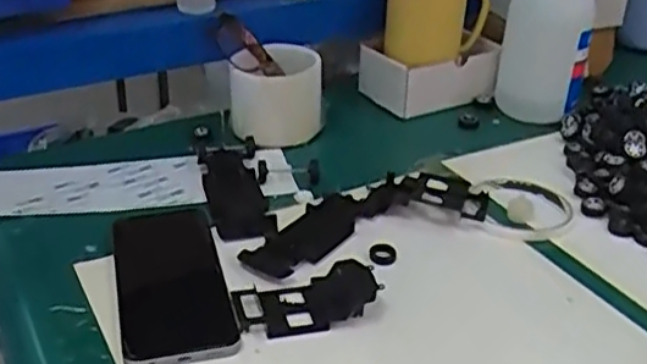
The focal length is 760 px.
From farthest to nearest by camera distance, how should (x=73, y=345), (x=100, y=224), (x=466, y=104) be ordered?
(x=466, y=104) → (x=100, y=224) → (x=73, y=345)

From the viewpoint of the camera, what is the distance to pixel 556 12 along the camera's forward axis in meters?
0.733

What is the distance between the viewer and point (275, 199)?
626 millimetres

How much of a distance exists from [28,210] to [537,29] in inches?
19.60

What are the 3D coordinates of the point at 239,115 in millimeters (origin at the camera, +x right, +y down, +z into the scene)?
(-78, -62, 703)

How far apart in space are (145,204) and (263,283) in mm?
149

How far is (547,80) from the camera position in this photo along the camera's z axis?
755 mm

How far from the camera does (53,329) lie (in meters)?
0.504

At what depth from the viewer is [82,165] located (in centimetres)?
66.8

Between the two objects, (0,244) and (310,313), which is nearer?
(310,313)

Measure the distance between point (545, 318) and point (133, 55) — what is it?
1.523 feet

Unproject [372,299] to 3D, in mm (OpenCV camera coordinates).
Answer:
(32, 78, 506)

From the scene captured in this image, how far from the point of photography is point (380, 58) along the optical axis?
77.7cm

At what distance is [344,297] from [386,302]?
0.028 meters

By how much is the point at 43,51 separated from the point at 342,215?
0.298 m

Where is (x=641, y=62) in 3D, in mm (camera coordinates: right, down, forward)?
(376, -142, 932)

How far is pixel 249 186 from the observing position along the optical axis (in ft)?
2.114

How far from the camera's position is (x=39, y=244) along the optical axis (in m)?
0.581

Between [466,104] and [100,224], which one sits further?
[466,104]

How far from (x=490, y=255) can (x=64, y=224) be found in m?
0.334

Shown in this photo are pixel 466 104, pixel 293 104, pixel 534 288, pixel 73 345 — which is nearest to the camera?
pixel 73 345

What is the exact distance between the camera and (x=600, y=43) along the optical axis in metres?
0.837

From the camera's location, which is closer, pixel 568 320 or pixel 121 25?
pixel 568 320
